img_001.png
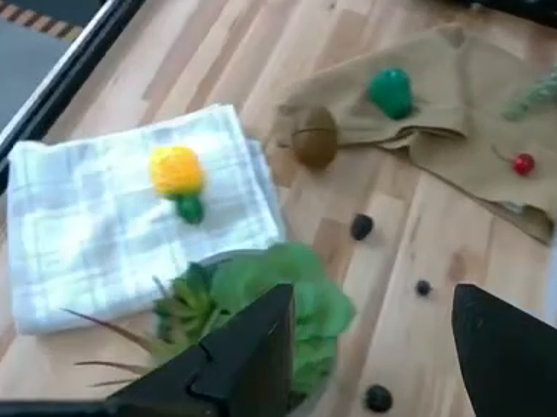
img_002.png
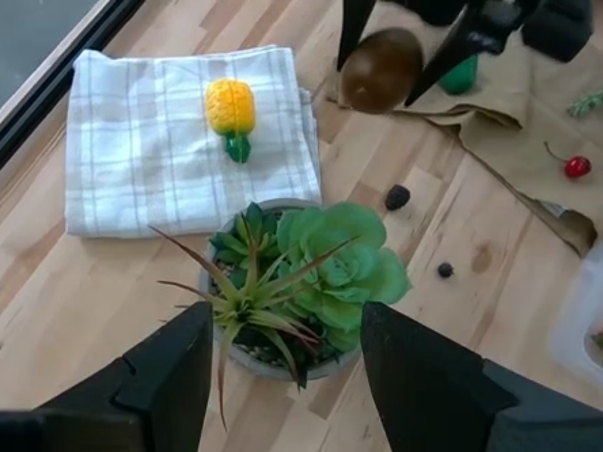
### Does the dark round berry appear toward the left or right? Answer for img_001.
Right

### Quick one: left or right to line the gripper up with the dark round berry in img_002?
Right

